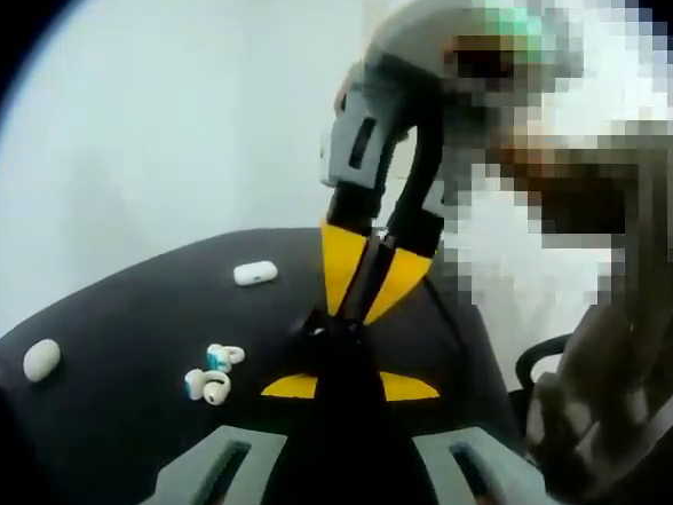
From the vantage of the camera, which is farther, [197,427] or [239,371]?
[239,371]

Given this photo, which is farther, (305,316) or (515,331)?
(515,331)

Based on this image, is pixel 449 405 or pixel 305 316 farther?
pixel 305 316

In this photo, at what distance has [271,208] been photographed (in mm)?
803

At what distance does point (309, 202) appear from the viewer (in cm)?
76.7

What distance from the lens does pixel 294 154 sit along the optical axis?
2.407 feet

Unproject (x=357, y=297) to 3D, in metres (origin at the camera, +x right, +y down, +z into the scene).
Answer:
(0.011, 0.024, 0.129)

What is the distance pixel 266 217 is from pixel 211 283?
1.776 feet

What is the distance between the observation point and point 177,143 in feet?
1.778

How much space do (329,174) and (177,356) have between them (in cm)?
17.3

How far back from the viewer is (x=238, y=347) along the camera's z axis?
0.165 meters

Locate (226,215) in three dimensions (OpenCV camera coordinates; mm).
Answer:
(-394, -132, 794)

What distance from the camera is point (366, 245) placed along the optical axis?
11.3 cm

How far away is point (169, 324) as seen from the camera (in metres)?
0.194

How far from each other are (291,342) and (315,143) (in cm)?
67.9

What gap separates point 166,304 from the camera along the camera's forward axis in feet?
0.785

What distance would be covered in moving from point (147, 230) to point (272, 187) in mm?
435

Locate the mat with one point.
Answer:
[115, 323]
